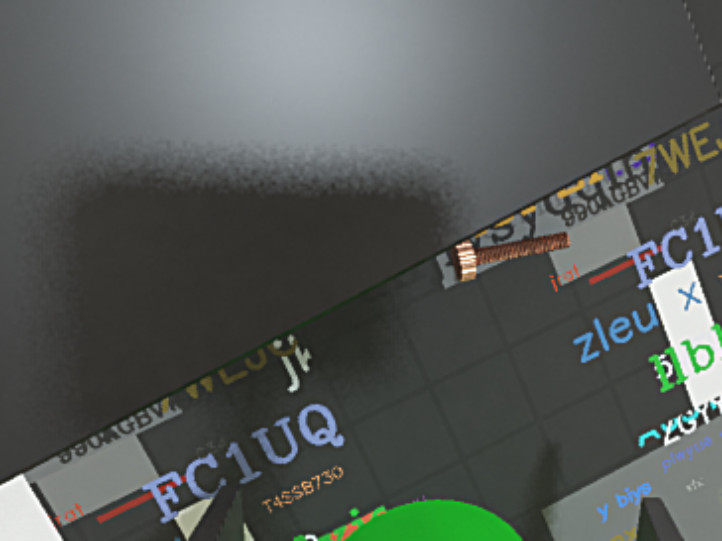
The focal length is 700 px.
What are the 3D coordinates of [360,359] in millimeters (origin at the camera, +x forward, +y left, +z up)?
(199, 0, -25)

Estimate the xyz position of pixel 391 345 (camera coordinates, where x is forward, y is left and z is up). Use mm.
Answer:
(199, -9, -21)

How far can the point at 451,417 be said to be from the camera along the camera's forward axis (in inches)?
8.03

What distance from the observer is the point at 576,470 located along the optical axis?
8.28 inches

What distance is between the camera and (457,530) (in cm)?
19.1

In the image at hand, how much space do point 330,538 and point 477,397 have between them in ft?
0.192

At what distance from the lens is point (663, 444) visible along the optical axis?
0.212m

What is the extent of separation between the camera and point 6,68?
0.346ft

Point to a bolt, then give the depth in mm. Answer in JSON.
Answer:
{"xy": [502, 252], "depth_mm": 190}

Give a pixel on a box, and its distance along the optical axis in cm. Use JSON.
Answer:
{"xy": [177, 143], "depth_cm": 10.9}

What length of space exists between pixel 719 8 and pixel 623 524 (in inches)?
6.31

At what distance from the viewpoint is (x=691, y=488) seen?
215 millimetres

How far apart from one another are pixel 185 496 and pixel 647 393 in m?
0.138

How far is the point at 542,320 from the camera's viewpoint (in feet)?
0.662

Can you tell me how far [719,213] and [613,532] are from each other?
0.105m

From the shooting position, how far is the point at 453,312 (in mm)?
199
